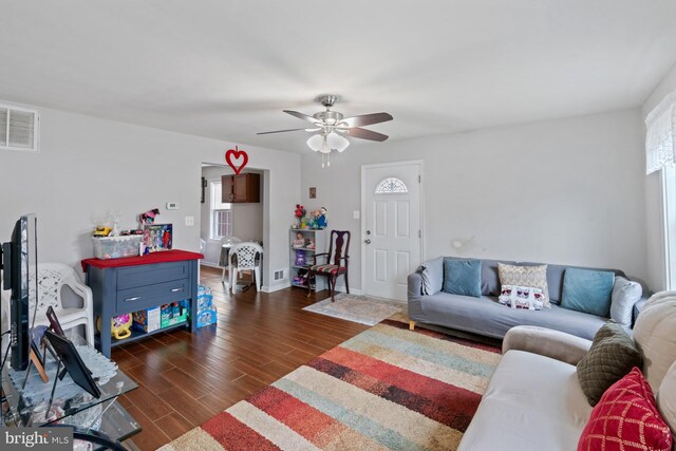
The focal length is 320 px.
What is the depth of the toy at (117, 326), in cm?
325.8
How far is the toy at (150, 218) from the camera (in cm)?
371.9
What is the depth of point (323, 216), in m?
5.328
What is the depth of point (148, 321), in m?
3.402
